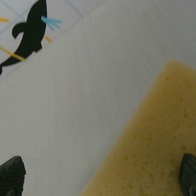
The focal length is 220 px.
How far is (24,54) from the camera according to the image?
36.7 cm

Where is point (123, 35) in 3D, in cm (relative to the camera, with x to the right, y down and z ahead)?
(2.2, -5.5, 18.8)

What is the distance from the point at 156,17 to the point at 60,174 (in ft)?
0.477

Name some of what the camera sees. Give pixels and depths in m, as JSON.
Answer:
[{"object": "top board", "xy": [57, 110], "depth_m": 0.194}]

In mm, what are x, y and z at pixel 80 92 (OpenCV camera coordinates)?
(-16, -5, 188)

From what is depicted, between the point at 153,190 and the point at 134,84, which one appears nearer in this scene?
the point at 153,190

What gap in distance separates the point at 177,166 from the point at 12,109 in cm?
19.3

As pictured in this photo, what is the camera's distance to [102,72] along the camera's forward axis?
0.596 ft

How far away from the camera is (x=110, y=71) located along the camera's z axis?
0.177 meters

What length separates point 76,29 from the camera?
9.39 inches

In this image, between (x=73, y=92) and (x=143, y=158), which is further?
(x=73, y=92)

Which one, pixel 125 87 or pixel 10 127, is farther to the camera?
pixel 10 127

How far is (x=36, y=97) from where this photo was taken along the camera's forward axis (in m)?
0.224

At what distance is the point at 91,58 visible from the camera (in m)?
0.200

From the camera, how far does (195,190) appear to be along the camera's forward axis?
0.266 ft

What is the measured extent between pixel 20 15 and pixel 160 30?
0.231m

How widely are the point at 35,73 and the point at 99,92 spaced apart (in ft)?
0.355

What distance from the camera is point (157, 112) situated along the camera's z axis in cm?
11.7
